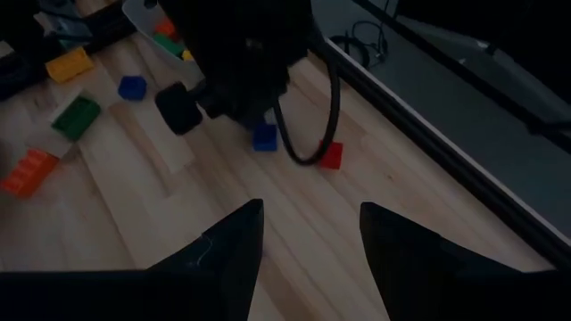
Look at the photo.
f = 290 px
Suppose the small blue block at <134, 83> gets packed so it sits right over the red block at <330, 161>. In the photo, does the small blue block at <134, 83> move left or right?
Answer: Right
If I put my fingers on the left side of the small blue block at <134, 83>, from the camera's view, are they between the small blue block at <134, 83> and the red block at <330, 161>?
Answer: No
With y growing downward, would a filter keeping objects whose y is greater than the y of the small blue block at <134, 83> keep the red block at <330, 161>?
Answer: Yes
